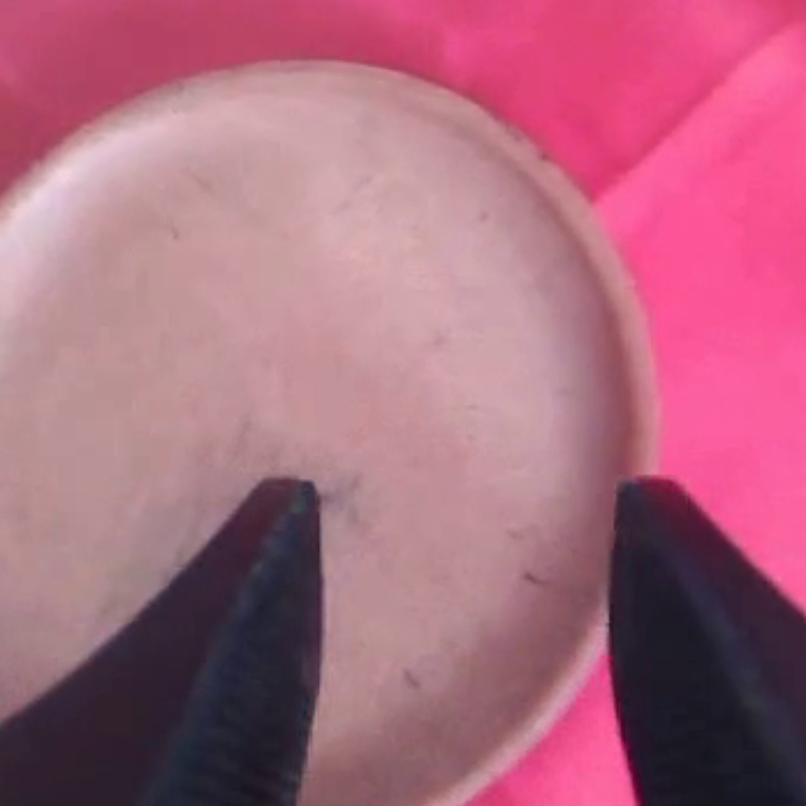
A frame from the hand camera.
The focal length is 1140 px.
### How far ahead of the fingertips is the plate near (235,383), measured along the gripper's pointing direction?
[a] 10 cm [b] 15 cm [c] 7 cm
[a] 10 cm

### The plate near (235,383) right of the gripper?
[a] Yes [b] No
[b] No

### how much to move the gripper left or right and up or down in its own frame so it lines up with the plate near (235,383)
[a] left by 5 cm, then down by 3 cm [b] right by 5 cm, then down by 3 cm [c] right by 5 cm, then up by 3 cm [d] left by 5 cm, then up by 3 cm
[a] left by 5 cm, then down by 3 cm

